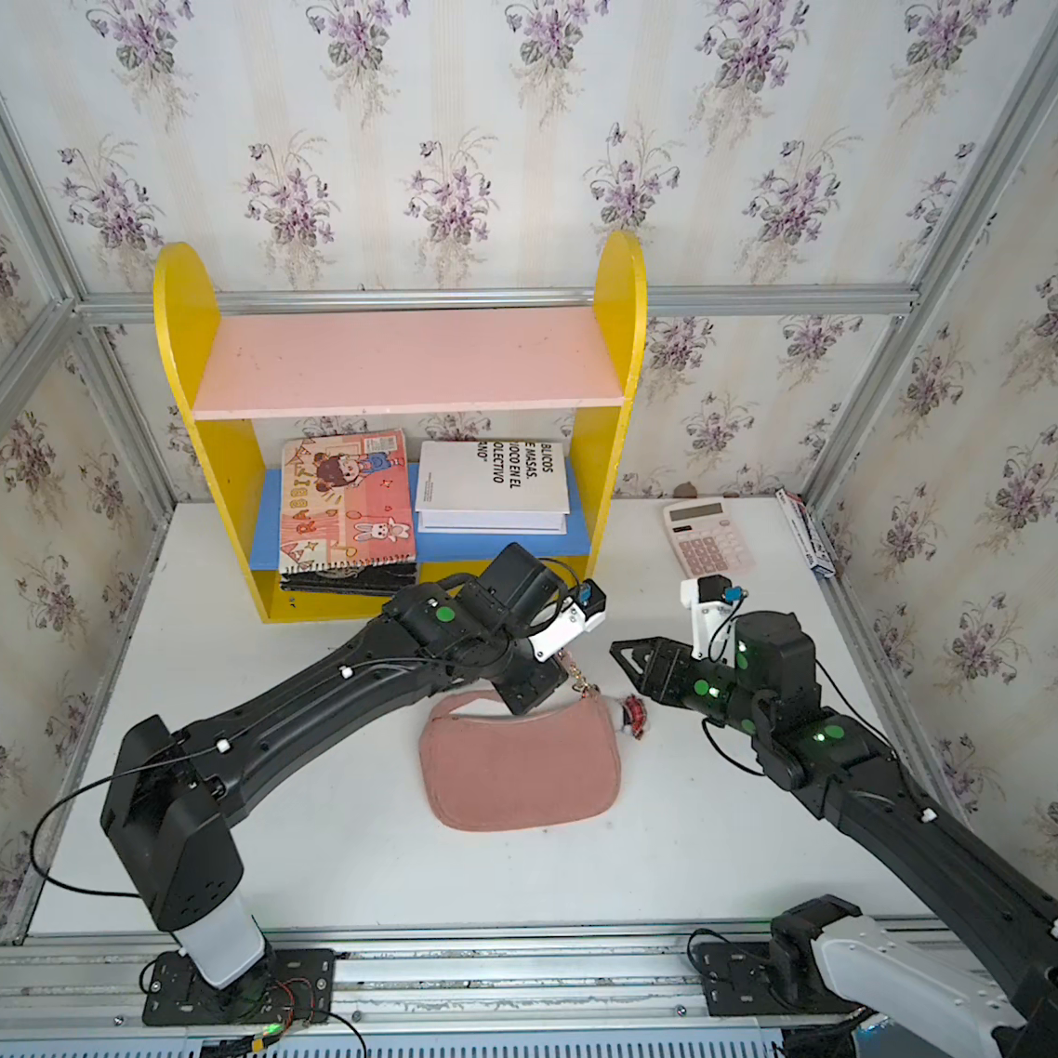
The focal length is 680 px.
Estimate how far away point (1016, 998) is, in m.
0.433
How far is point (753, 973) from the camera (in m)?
0.747
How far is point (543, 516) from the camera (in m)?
0.994
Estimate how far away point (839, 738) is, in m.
0.581
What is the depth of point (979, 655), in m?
0.909
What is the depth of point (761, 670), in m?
0.617
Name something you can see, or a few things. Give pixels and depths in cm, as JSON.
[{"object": "black Moon and Sixpence book", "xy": [324, 579], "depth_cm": 108.2}, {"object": "blue white slim box", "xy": [805, 524], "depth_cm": 120.0}, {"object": "pink spiral notebook", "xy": [347, 503], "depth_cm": 102.1}]
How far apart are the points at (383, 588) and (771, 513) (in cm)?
70.1
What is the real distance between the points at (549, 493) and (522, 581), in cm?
42.9
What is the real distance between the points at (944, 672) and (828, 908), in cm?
46.0
